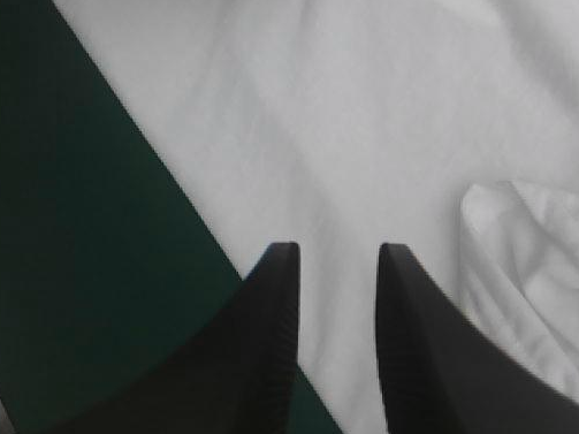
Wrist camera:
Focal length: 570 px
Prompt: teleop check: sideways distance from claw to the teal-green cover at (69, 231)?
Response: 157 millimetres to the left

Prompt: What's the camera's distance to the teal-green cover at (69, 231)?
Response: about 340 millimetres

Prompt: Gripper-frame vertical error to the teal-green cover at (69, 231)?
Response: 101 millimetres down

